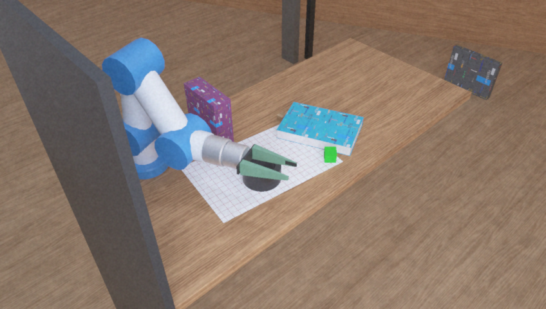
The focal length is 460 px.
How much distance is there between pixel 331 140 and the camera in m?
1.371

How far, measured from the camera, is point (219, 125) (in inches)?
50.21

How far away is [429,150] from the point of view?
101.86 inches

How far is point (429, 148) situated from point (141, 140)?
1867mm

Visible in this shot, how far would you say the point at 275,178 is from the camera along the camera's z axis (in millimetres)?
1047

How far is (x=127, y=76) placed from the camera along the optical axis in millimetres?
1049

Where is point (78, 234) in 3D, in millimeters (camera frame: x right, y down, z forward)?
(-919, 378, 2147)

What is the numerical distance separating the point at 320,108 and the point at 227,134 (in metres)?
0.351

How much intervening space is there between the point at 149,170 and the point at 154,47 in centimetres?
35.8

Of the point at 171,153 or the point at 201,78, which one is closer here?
the point at 171,153

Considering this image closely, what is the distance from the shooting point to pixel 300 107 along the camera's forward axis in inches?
58.91

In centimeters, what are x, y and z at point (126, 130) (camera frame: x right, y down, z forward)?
(-38.2, -6.3, 118.5)

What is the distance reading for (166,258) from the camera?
1093 millimetres

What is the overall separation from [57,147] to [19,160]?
174.5 cm

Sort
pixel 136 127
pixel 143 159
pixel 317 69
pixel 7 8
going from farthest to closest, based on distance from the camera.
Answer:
pixel 317 69 → pixel 143 159 → pixel 136 127 → pixel 7 8

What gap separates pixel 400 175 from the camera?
2.435 metres

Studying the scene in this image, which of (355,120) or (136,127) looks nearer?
(136,127)
